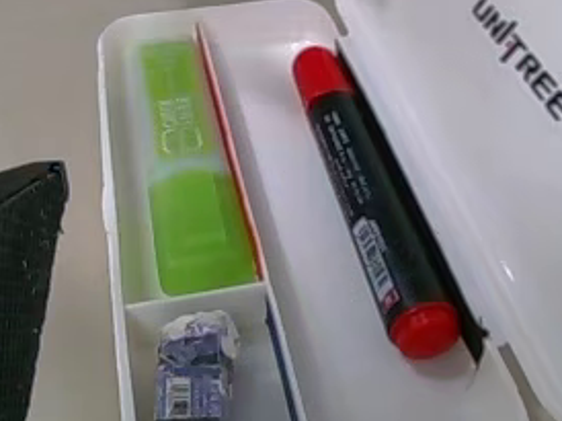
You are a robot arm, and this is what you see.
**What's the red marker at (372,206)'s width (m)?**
Around 0.016 meters

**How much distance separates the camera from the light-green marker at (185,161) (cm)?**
Around 23.9 centimeters

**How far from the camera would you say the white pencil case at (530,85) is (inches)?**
Around 8.1 inches

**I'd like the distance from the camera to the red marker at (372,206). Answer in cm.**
Around 22.3 centimeters

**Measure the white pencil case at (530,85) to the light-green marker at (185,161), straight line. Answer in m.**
Around 0.099 meters

